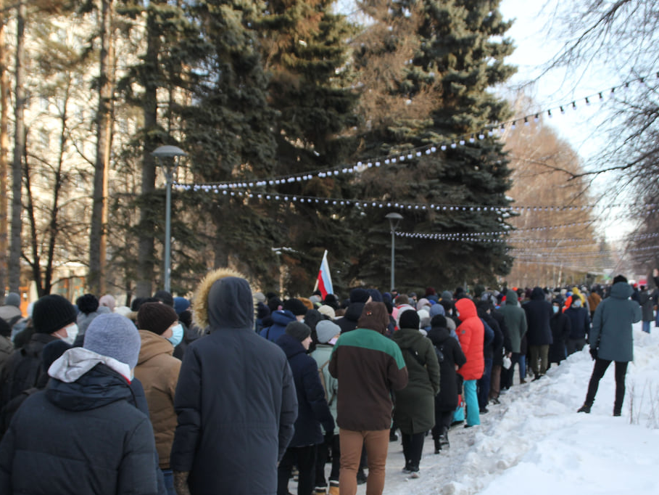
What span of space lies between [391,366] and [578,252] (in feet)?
193

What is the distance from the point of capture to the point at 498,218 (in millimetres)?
33956

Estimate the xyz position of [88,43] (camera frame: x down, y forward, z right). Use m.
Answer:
(-6.78, 24.88, -8.03)

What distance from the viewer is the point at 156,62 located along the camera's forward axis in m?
21.9

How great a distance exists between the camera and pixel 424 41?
3372 centimetres

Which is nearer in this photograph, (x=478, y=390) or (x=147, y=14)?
(x=478, y=390)

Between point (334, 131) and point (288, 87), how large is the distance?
238 centimetres

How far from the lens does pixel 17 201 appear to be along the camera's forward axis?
21291 millimetres

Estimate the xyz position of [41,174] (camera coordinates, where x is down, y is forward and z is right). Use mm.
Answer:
(-2880, 29447, -11416)

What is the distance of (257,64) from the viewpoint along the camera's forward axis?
77.0 feet

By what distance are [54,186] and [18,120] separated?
10421 mm

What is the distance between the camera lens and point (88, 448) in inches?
113

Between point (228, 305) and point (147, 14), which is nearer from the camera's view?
point (228, 305)

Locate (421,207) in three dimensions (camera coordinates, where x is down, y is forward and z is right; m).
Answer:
(-1.72, 31.61, 4.01)

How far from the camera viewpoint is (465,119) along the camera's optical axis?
3268 centimetres

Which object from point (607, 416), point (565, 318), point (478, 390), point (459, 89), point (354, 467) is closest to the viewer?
point (354, 467)

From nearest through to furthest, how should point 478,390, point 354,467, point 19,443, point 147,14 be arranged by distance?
point 19,443, point 354,467, point 478,390, point 147,14

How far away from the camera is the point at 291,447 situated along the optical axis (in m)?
6.49

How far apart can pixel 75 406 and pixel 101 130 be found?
22546mm

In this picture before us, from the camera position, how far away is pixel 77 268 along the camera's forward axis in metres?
37.1

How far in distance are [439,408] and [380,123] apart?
981 inches

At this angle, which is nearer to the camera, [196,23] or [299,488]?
[299,488]

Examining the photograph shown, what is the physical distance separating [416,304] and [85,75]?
18.2 meters
